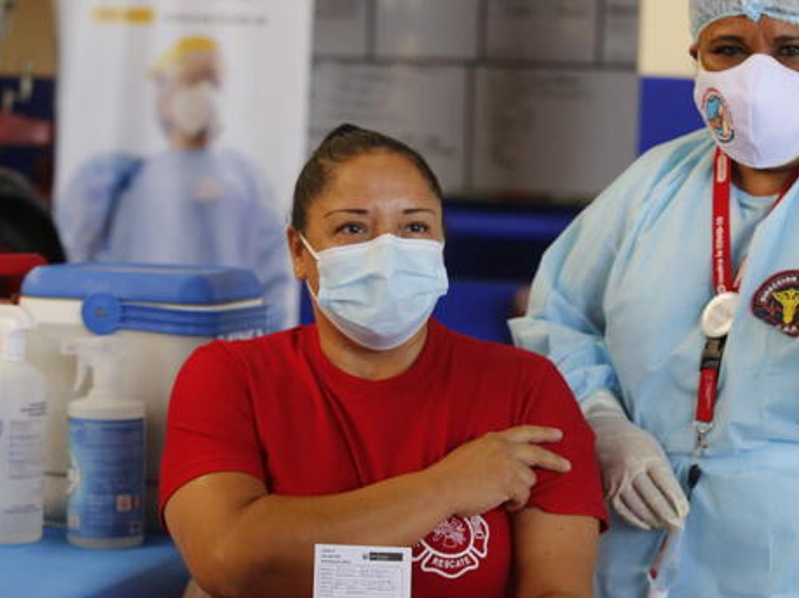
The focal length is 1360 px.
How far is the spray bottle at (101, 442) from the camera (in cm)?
179.7
